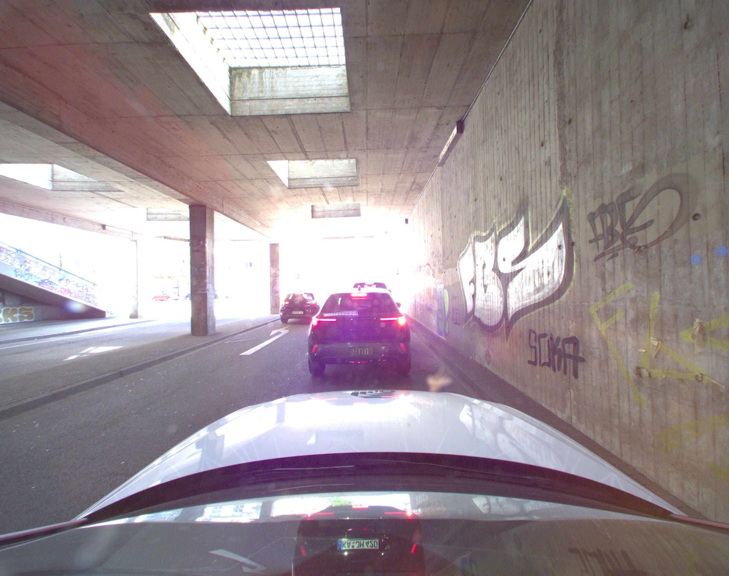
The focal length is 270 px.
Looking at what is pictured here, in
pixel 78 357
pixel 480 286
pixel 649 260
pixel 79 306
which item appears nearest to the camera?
pixel 649 260

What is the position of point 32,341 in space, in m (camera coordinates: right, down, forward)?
(-11.99, 1.91, 9.70)

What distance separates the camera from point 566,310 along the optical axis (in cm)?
281

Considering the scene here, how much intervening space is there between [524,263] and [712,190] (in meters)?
1.94

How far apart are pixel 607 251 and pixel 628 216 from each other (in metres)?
0.32

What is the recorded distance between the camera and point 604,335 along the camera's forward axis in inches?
93.8

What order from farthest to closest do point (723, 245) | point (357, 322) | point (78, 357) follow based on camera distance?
point (78, 357), point (357, 322), point (723, 245)

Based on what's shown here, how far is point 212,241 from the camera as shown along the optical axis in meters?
8.85

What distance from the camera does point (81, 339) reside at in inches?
359

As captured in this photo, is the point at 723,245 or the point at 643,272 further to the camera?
the point at 643,272

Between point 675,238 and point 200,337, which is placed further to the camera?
point 200,337

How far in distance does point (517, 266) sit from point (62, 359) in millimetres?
9415

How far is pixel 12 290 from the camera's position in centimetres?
1262

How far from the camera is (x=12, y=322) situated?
12.9 meters

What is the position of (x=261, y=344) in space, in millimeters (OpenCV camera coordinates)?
(-2938, 1570, 7447)

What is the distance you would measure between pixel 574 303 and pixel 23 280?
63.6ft

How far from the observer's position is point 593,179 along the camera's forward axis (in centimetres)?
247

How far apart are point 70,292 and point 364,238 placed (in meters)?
15.6

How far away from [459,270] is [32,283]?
18.1 meters

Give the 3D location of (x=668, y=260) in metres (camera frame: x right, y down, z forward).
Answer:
(2.05, -0.18, 1.87)

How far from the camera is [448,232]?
22.4 feet

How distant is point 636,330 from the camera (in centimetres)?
209

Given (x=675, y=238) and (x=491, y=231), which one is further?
(x=491, y=231)
